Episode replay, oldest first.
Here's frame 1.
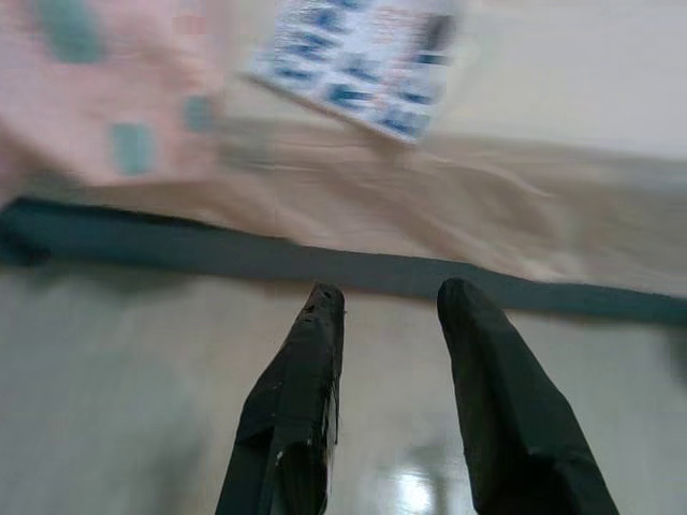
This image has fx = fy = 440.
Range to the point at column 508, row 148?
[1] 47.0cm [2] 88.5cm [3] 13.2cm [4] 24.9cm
[1]

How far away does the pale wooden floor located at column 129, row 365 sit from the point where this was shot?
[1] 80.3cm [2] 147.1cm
[1]

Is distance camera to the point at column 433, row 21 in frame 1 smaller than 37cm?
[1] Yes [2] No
[2]

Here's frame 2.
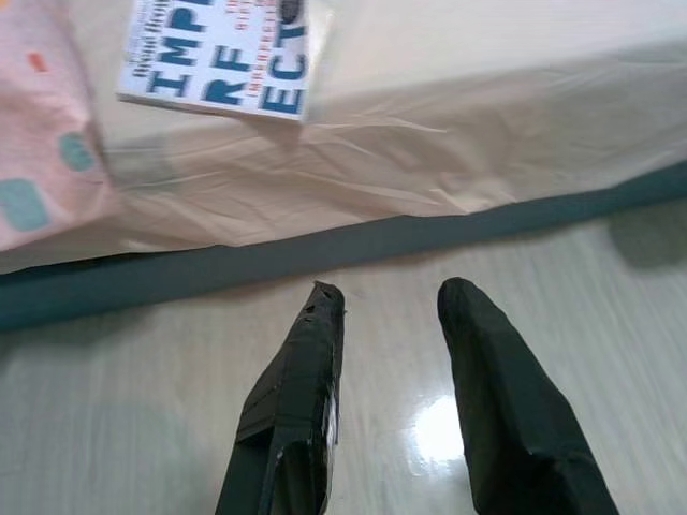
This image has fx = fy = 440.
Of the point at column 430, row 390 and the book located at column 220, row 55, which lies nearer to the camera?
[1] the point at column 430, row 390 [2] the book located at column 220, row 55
[2]

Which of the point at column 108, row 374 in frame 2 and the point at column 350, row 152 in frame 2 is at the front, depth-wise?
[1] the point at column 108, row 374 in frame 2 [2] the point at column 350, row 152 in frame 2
[2]

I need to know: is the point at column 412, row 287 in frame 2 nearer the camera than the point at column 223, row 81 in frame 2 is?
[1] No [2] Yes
[1]

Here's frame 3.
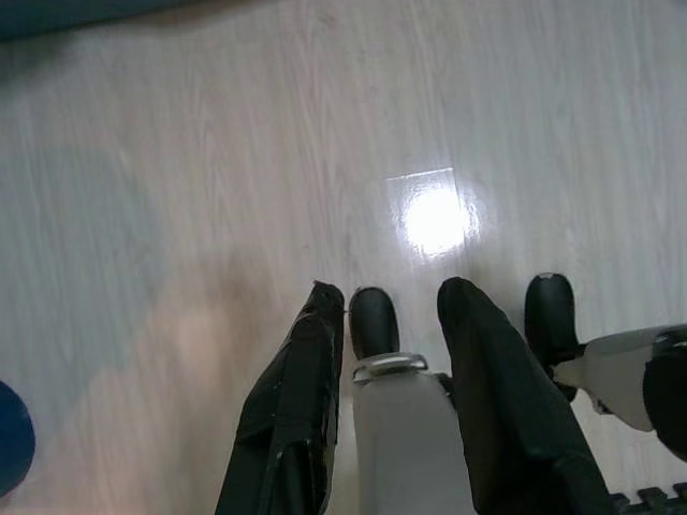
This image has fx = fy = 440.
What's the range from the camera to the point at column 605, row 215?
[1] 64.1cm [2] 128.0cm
[1]

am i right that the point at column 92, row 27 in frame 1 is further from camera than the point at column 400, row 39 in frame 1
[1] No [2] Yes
[1]

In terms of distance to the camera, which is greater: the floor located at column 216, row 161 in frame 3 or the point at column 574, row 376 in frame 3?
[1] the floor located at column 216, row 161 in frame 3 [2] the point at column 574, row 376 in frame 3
[1]

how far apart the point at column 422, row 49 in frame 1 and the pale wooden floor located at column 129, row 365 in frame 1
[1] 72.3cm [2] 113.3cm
[1]

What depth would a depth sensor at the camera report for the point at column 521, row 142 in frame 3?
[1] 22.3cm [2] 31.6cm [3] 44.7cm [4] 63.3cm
[4]

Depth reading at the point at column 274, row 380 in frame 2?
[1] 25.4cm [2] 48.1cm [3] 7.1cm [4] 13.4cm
[3]

